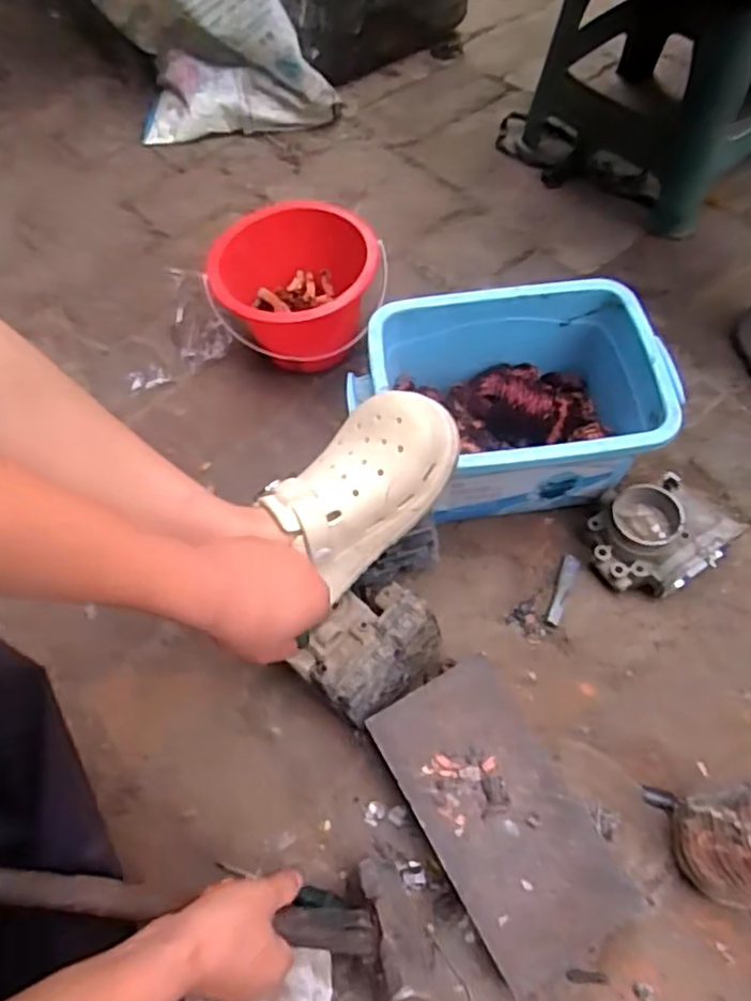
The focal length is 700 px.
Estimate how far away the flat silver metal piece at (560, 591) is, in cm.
69.7
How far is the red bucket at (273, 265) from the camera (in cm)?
80.5
